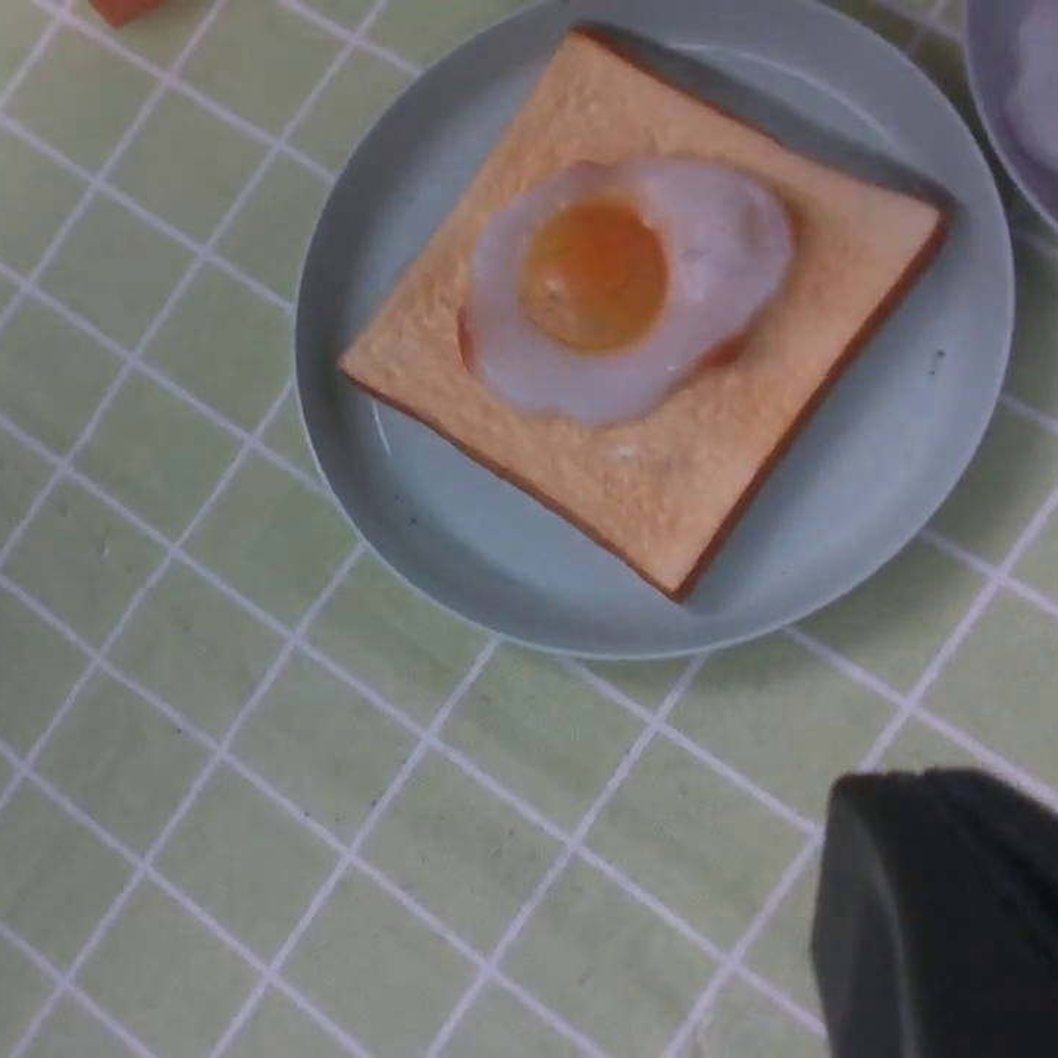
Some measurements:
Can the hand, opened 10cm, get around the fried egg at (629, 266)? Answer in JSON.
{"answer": true}

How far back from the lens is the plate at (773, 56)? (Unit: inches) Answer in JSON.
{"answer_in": 14.6}

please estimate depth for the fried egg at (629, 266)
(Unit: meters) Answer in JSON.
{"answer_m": 0.350}

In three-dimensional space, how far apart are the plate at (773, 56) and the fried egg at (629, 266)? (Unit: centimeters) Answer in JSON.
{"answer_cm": 7.9}

